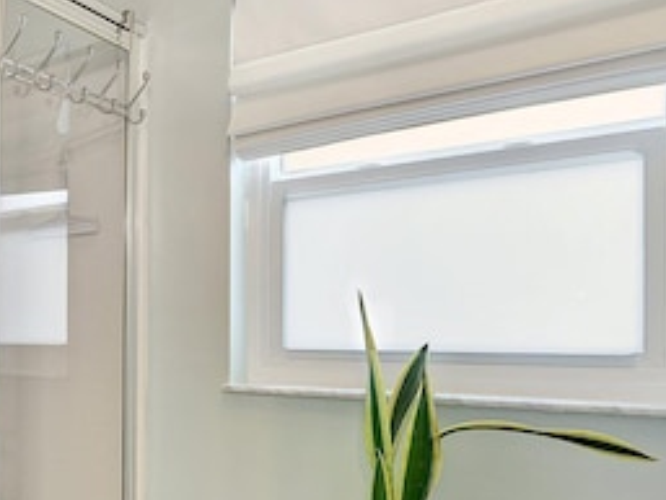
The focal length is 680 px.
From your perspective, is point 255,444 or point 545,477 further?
point 255,444

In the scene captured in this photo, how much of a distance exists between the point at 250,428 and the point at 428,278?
1.68 feet

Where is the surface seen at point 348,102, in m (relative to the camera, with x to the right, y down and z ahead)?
(0.02, -0.28, 1.45)

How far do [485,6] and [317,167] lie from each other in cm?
44

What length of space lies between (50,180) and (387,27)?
0.83 m

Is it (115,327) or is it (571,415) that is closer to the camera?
(571,415)

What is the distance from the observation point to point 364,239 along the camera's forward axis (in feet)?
4.96

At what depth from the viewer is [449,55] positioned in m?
1.38

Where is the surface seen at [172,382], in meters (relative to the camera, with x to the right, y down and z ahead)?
(-0.40, 0.33, 1.61)

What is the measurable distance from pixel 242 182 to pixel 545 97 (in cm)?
66

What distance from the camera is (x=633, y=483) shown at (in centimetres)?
119

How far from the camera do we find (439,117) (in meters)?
1.39

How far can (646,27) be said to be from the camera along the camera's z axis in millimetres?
1242

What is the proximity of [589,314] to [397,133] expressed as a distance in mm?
522

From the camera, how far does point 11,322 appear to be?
1.42 meters

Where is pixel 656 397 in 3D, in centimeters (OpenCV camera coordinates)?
(54, 26, 124)

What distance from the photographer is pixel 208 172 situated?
166 centimetres

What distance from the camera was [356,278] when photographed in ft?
4.94

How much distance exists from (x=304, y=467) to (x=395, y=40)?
2.89 ft

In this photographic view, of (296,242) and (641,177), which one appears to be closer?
(641,177)

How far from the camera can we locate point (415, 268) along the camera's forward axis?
4.77ft
